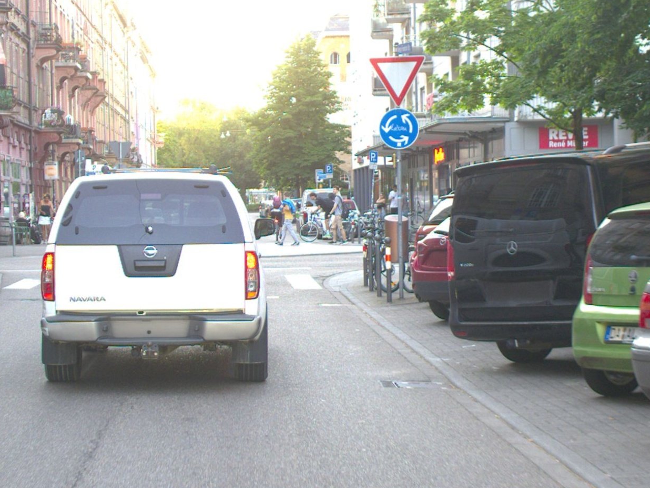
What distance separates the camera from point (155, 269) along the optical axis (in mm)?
13850

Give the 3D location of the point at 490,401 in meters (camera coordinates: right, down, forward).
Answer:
(1.28, 1.22, 14.01)

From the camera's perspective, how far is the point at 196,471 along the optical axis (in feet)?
33.6

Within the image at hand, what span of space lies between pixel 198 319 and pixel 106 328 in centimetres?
73

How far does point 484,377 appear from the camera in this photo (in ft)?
51.9

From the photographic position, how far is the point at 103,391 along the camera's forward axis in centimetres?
1444

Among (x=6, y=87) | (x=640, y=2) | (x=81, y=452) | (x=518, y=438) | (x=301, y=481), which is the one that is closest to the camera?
(x=301, y=481)

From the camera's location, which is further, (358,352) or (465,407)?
(358,352)

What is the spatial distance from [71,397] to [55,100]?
62.8 m

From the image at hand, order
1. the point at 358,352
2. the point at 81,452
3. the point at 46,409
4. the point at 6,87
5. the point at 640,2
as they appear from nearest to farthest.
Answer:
the point at 81,452
the point at 46,409
the point at 358,352
the point at 640,2
the point at 6,87

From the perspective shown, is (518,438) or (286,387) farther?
(286,387)

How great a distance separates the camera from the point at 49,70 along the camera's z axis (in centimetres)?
7365

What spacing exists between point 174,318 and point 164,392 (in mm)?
914

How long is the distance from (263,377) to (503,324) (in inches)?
89.4

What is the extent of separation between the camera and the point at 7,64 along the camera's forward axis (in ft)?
198

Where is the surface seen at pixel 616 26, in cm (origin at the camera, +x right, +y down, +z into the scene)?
(396, -294, 2454)

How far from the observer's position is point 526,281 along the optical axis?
50.8ft

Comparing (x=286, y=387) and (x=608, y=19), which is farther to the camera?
(x=608, y=19)

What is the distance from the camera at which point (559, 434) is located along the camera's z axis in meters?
12.0

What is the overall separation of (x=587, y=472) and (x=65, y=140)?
6536cm

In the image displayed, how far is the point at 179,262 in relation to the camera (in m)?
13.9

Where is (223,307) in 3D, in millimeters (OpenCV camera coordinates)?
(-785, 489, 13929)

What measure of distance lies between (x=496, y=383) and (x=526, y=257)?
111 cm
